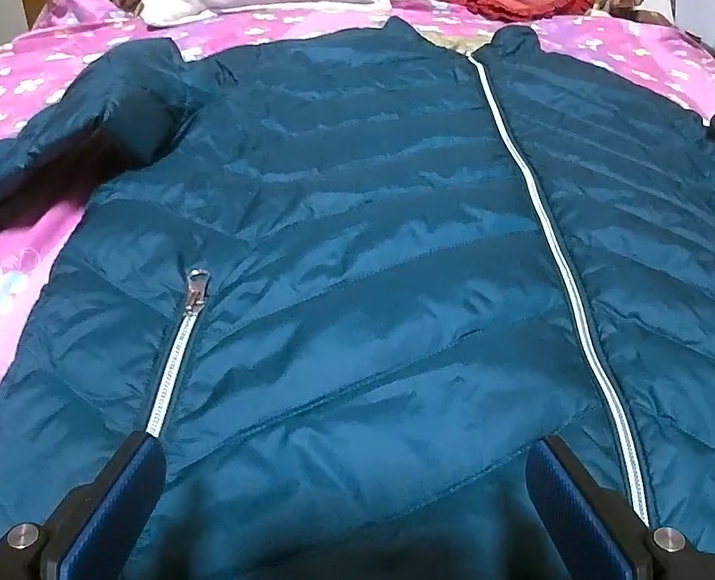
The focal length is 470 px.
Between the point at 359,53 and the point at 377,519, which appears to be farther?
the point at 359,53

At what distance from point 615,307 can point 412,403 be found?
12.1 centimetres

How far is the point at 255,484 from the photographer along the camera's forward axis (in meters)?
0.141

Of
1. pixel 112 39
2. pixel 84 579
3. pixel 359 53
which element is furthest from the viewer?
pixel 112 39

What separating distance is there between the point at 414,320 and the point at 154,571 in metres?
0.132

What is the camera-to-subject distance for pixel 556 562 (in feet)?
0.383

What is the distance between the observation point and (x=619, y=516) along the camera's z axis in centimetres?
7.3

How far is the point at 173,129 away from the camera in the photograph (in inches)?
11.52

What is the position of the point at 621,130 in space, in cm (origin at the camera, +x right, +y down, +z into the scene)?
(23.9, -14.8, 36.2)

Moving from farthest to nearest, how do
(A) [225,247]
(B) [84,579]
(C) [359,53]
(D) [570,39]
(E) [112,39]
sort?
(D) [570,39]
(E) [112,39]
(C) [359,53]
(A) [225,247]
(B) [84,579]

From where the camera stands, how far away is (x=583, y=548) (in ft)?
0.252

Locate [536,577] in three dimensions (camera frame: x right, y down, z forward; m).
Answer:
(0.054, 0.085, 0.114)

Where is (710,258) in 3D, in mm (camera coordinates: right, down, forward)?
(218, -23, 232)

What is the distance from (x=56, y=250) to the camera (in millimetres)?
253

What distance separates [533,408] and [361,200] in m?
0.144

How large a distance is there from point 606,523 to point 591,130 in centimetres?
36.9

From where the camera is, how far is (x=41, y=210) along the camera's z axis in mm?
269

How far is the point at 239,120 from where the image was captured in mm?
318

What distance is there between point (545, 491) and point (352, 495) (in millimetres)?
63

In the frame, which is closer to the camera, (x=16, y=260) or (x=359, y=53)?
(x=16, y=260)

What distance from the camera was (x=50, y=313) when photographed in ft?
0.616

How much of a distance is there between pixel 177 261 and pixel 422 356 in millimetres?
126

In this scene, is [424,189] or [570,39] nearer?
[424,189]
